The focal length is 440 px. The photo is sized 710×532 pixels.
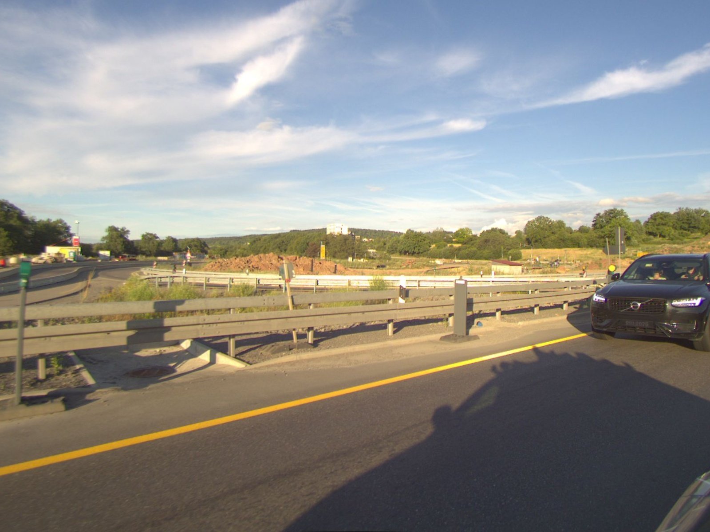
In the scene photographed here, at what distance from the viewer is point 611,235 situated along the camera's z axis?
25.1m

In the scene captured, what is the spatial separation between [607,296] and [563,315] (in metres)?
3.74

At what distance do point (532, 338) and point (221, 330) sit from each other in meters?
6.05

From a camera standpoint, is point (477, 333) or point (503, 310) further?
point (503, 310)

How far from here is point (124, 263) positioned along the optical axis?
7061 cm

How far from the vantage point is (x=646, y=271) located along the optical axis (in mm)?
10039

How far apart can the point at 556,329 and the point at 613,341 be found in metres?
1.64

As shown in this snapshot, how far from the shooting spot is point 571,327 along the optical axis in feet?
33.7

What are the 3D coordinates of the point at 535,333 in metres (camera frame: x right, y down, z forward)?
(3.91, 1.40, 9.50)

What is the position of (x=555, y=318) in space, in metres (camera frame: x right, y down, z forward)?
(5.39, 1.36, 11.82)

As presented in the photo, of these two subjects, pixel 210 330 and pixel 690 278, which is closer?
pixel 210 330

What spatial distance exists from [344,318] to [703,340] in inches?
248

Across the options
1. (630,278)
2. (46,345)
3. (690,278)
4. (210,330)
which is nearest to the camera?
(46,345)

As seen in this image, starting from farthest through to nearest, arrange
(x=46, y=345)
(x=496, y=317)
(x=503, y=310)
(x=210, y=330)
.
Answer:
(x=503, y=310), (x=496, y=317), (x=210, y=330), (x=46, y=345)

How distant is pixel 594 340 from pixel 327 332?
532cm

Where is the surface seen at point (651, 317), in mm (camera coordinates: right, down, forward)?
(5406, 907, 8010)

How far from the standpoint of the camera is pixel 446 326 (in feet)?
33.3

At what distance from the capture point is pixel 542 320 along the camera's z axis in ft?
37.3

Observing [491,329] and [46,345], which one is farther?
[491,329]

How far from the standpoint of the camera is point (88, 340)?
5524mm

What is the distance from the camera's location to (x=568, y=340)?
8.54 meters

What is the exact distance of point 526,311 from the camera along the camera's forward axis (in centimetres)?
1343

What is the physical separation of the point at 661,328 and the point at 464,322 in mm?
4020
